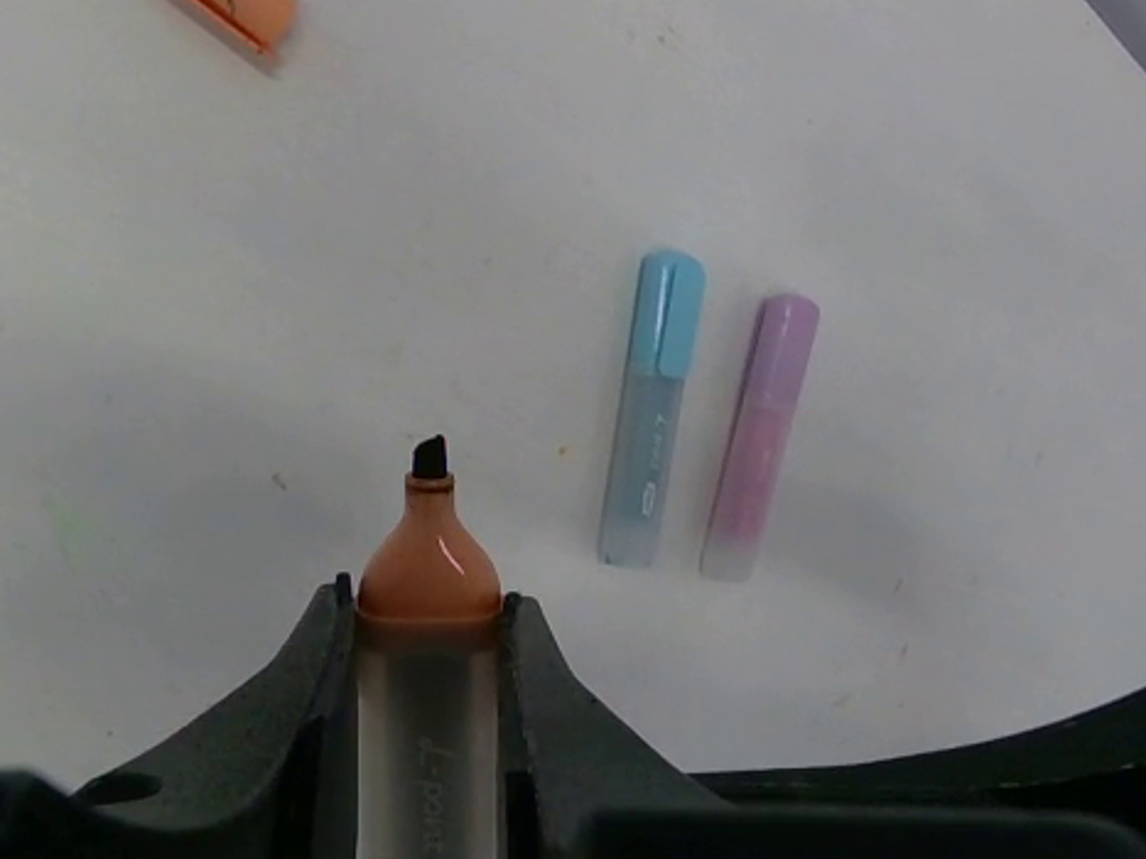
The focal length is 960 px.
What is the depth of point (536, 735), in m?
0.09
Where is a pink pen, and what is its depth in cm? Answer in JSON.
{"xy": [786, 327], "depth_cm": 37.7}
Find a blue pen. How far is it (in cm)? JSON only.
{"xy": [671, 285], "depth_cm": 34.8}
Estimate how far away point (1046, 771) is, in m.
0.16
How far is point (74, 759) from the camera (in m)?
0.29
